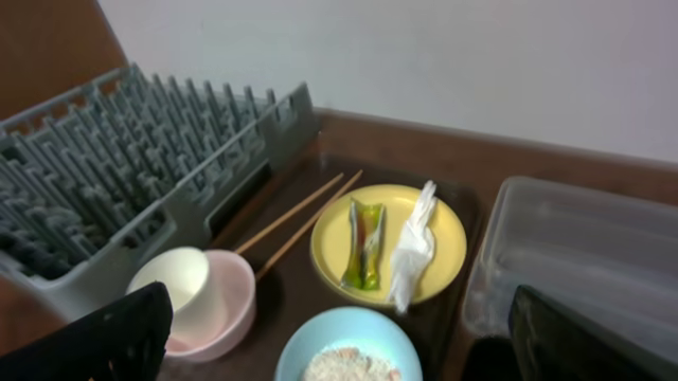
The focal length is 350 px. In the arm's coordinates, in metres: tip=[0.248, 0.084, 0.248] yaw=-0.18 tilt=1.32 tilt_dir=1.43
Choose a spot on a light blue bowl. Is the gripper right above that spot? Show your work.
Light blue bowl: at (346, 326)
Spot straight below the gripper: below the image
Gap right in the image ≈ -0.022 m
Gap up in the image ≈ 0.122 m
Image right, in the arm's axes = (cos(yaw), sin(yaw)) = (cos(-0.18), sin(-0.18)) = (0.984, -0.179)
Image up, in the arm's axes = (-sin(yaw), cos(yaw)) = (0.179, 0.984)
Move = gap right * image right + gap up * image up = -0.022 * (0.984, -0.179) + 0.122 * (0.179, 0.984) = (0.000, 0.124) m
Goal = tip + move = (0.248, 0.084) + (0.000, 0.124) = (0.248, 0.208) m
Length of the move = sqrt(0.000^2 + 0.124^2) = 0.124 m
Lined up (within 0.02 m)? 0.124 >= 0.02, so no
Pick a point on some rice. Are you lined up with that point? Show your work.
Rice: at (342, 364)
Spot straight below the gripper: below the image
Gap right in the image ≈ -0.029 m
Gap up in the image ≈ 0.096 m
Image right, in the arm's axes = (cos(yaw), sin(yaw)) = (cos(-0.18), sin(-0.18)) = (0.984, -0.179)
Image up, in the arm's axes = (-sin(yaw), cos(yaw)) = (0.179, 0.984)
Move = gap right * image right + gap up * image up = -0.029 * (0.984, -0.179) + 0.096 * (0.179, 0.984) = (-0.011, 0.100) m
Goal = tip + move = (0.248, 0.084) + (-0.011, 0.100) = (0.237, 0.184) m
Length of the move = sqrt((-0.011)^2 + 0.100^2) = 0.101 m
Lined up (within 0.02 m)? 0.101 >= 0.02, so no
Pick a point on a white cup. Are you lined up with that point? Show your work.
White cup: at (180, 268)
Spot straight below the gripper: below the image
Gap right in the image ≈ -0.184 m
Gap up in the image ≈ 0.166 m
Image right, in the arm's axes = (cos(yaw), sin(yaw)) = (cos(-0.18), sin(-0.18)) = (0.984, -0.179)
Image up, in the arm's axes = (-sin(yaw), cos(yaw)) = (0.179, 0.984)
Move = gap right * image right + gap up * image up = -0.184 * (0.984, -0.179) + 0.166 * (0.179, 0.984) = (-0.151, 0.196) m
Goal = tip + move = (0.248, 0.084) + (-0.151, 0.196) = (0.097, 0.280) m
Length of the move = sqrt((-0.151)^2 + 0.196^2) = 0.247 m
Lined up (within 0.02 m)? 0.247 >= 0.02, so no
